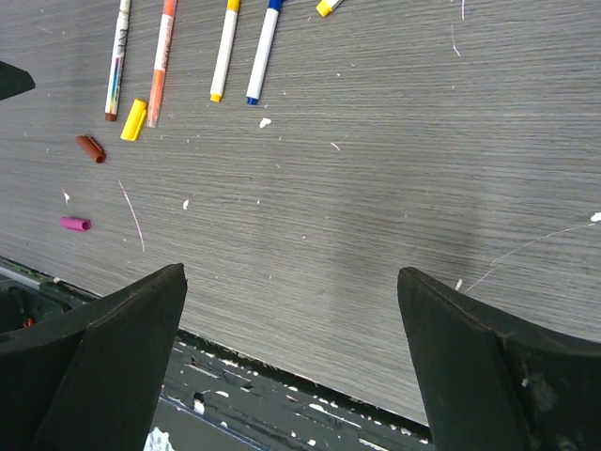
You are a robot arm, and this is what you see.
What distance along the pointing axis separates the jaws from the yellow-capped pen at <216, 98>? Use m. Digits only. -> 0.199
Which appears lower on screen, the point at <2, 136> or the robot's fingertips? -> the robot's fingertips
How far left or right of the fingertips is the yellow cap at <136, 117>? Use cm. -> left 15.1
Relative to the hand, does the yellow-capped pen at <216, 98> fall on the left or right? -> left
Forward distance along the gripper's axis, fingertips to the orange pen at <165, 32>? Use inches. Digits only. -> 10.6
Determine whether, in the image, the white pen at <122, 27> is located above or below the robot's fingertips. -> above
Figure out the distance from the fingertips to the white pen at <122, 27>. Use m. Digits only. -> 0.347
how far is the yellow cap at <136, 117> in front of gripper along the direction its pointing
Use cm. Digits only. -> 22.6
